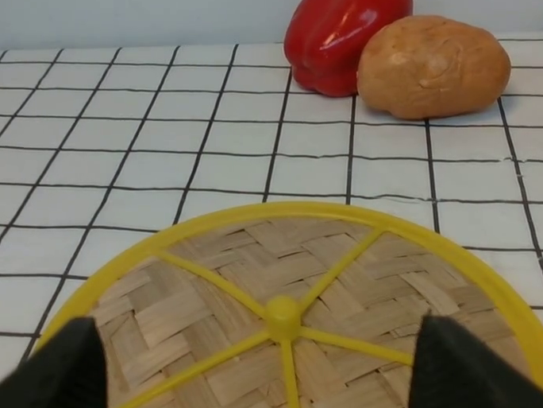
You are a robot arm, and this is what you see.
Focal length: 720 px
Say which is nearer to the lens: the surface at (258,370) or the surface at (16,400). -> surface at (16,400)
If I drew a straight line from the surface at (258,370) to the surface at (16,400), how long would it be? [inches] Digits only. -> 7.5
Work out how far the surface at (130,233) is from the surface at (248,297). [inches] Digits only. -> 4.5
Give the depth of the surface at (275,231) relative to the camera. [inches] Digits only. -> 13.8
the depth at the surface at (234,299)? [inches] Digits only. -> 12.0
which one closer to camera, the surface at (248,297) or the surface at (130,233)? -> surface at (248,297)
Q: distance between the surface at (234,299) and the surface at (275,231)? [inches] Digits only. -> 2.2
What's the distance to the surface at (257,331) from the camera position? [inches] Digits only. -> 11.2
